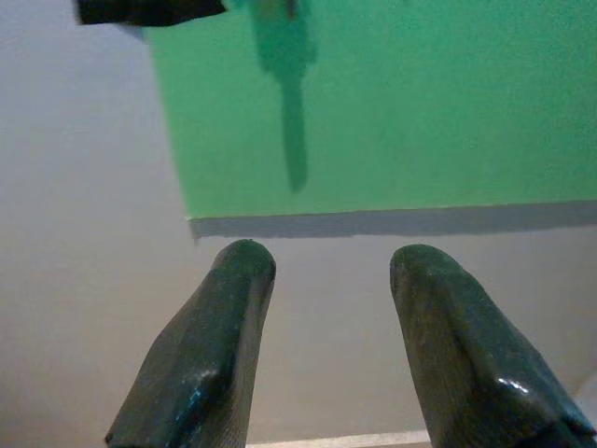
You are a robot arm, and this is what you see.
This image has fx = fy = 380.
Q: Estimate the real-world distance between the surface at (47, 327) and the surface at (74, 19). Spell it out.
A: thirty-five centimetres
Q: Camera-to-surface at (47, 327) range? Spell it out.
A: forty-four centimetres
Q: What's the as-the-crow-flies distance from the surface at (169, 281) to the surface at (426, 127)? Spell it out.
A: thirty centimetres
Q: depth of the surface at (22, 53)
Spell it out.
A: twenty-seven centimetres
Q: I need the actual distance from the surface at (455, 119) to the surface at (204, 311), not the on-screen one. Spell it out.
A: thirty-one centimetres
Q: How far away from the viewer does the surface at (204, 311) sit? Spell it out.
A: seven centimetres
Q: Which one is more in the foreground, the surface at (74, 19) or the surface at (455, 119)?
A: the surface at (74, 19)
